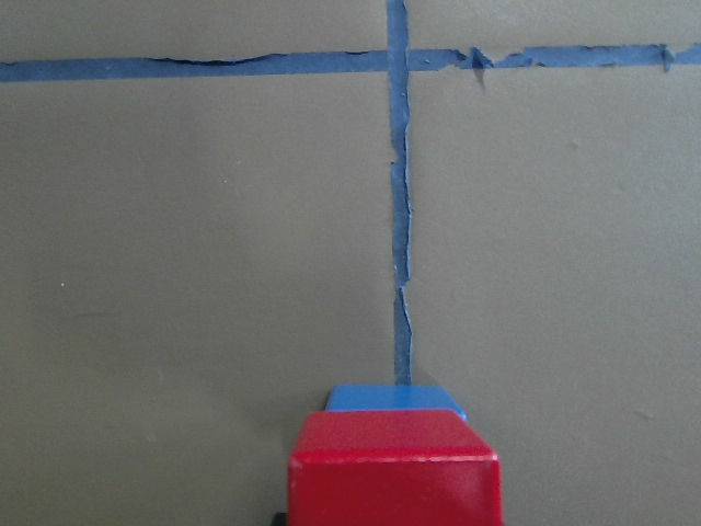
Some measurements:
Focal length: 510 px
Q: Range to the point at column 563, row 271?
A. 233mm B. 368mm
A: A.
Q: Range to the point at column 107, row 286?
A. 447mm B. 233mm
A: B.
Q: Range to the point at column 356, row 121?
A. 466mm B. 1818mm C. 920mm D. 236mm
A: D.
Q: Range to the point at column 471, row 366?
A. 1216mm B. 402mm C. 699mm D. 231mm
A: D.
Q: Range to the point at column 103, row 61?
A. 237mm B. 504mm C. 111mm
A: A.
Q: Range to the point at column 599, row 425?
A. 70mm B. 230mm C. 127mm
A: B.
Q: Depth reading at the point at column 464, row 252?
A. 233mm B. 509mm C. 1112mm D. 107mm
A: A.
